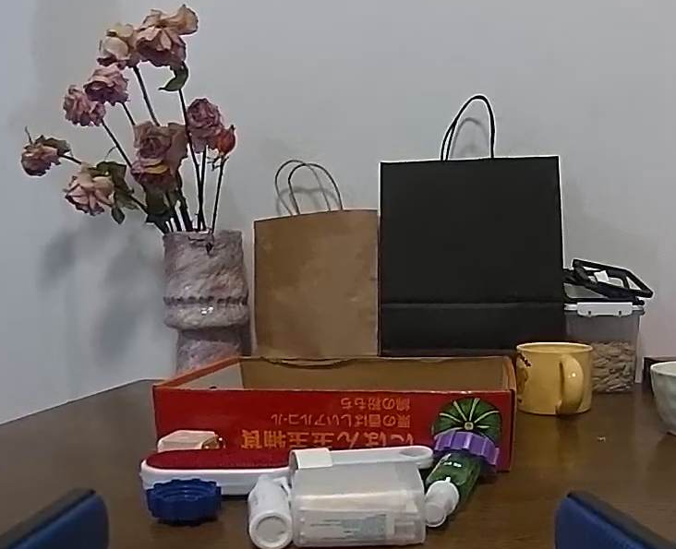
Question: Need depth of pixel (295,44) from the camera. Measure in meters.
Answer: 1.093 m.

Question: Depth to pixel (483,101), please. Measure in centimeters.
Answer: 101.8 cm.

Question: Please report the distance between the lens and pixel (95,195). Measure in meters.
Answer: 0.953 m.

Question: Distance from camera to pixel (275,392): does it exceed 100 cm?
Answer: Nope.

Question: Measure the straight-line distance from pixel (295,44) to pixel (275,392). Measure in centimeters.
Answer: 69.7 cm.

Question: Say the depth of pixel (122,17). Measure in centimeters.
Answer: 117.9 cm.

